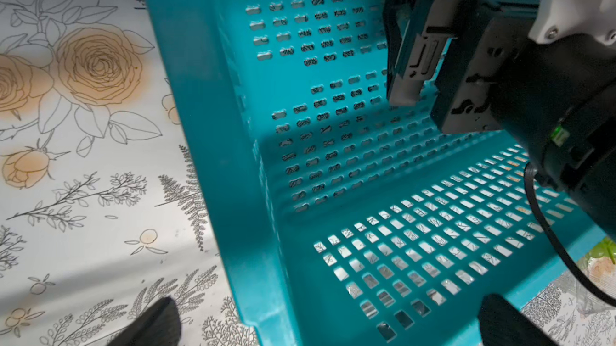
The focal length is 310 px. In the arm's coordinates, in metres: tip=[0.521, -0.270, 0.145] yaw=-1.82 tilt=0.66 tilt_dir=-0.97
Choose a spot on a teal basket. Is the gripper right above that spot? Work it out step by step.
Teal basket: at (371, 216)
Going straight down, the gripper lands at: (292, 273)
Gap right in the image ≈ 0.081 m
Gap up in the image ≈ -0.002 m
Image right, in the arm's axes = (cos(yaw), sin(yaw)) = (cos(-1.82), sin(-1.82)) = (-0.247, -0.969)
Image up, in the arm's axes = (-sin(yaw), cos(yaw)) = (0.969, -0.247)
Move = gap right × image right + gap up × image up = 0.081 × (-0.247, -0.969) + (-0.002) × (0.969, -0.247) = (-0.022, -0.078) m
New position = tip + move = (0.521, -0.270) + (-0.022, -0.078) = (0.499, -0.348) m
Length of the move = √((-0.022)² + (-0.078)²) = 0.081 m
Lined up (within 0.02 m)? 0.081 ≥ 0.02, so no
